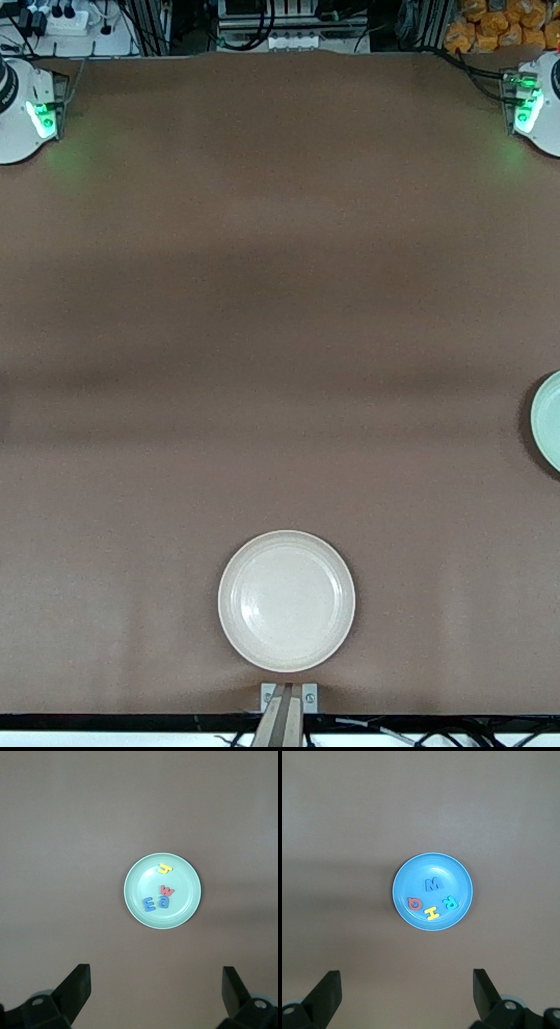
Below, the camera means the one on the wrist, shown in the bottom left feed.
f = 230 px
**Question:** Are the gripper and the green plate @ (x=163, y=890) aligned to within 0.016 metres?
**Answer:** No

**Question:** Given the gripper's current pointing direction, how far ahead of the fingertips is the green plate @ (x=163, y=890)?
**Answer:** Around 441 millimetres

